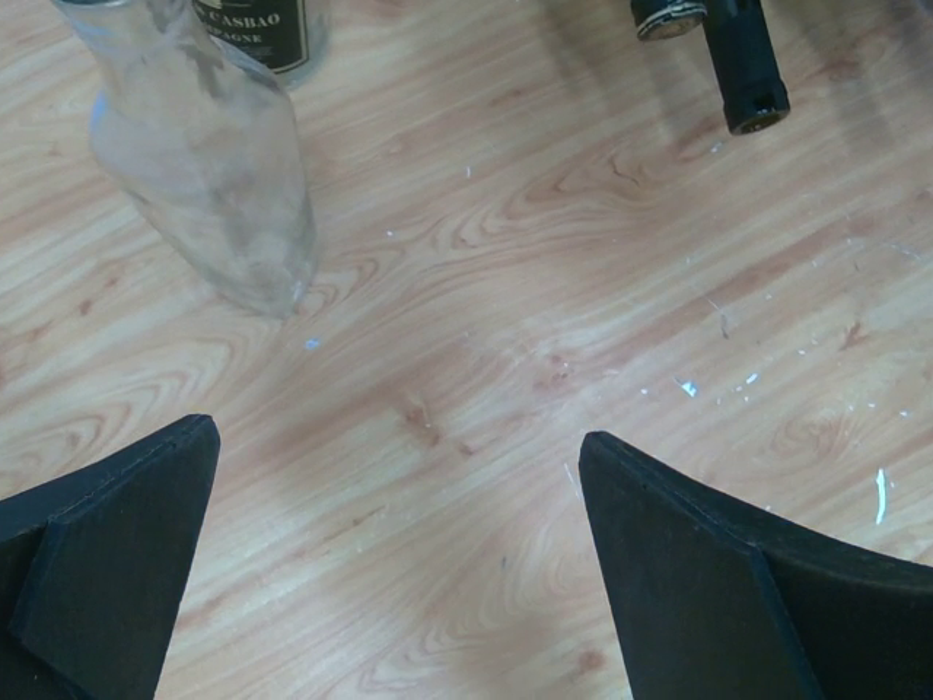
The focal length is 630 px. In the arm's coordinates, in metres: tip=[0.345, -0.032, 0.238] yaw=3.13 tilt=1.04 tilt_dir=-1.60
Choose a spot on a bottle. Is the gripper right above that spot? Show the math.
Bottle: pixel (193, 127)
Spot straight below the gripper: (386, 452)
Error right in the image: about -0.060 m
Error up in the image: about 0.088 m
Image right, in the arm's axes = (cos(yaw), sin(yaw)) = (cos(3.13), sin(3.13)) = (-1.000, 0.012)
Image up, in the arm's axes = (-sin(yaw), cos(yaw)) = (-0.012, -1.000)
Move = error right * image right + error up * image up = -0.060 * (-1.000, 0.012) + 0.088 * (-0.012, -1.000) = (0.059, -0.089) m
New position = tip + move = (0.345, -0.032) + (0.059, -0.089) = (0.404, -0.121) m
Distance to move = sqrt(0.059^2 + (-0.089)^2) = 0.107 m
Lined up (within 0.02 m)? 0.107 >= 0.02, so no
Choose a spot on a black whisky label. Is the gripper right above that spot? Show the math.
Black whisky label: pixel (257, 32)
Spot straight below the gripper: (386, 452)
Error right in the image: about -0.073 m
Error up in the image: about 0.213 m
Image right, in the arm's axes = (cos(yaw), sin(yaw)) = (cos(3.13), sin(3.13)) = (-1.000, 0.012)
Image up, in the arm's axes = (-sin(yaw), cos(yaw)) = (-0.012, -1.000)
Move = error right * image right + error up * image up = -0.073 * (-1.000, 0.012) + 0.213 * (-0.012, -1.000) = (0.070, -0.214) m
New position = tip + move = (0.345, -0.032) + (0.070, -0.214) = (0.415, -0.246) m
Distance to move = sqrt(0.070^2 + (-0.214)^2) = 0.225 m
Lined up (within 0.02 m)? 0.225 >= 0.02, so no
